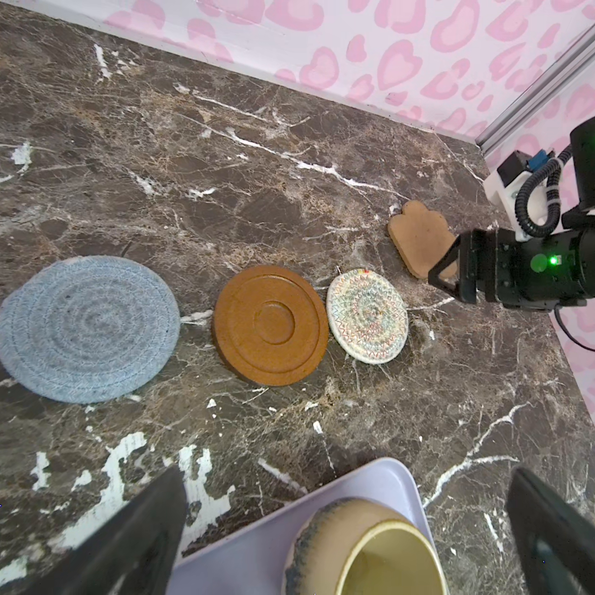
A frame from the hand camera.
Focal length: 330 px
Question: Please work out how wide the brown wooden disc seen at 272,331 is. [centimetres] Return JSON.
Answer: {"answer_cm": 10.6}

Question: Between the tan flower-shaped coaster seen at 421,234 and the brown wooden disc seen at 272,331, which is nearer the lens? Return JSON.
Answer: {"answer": "brown wooden disc"}

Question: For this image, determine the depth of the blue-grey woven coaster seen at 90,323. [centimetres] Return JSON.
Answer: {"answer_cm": 24.3}

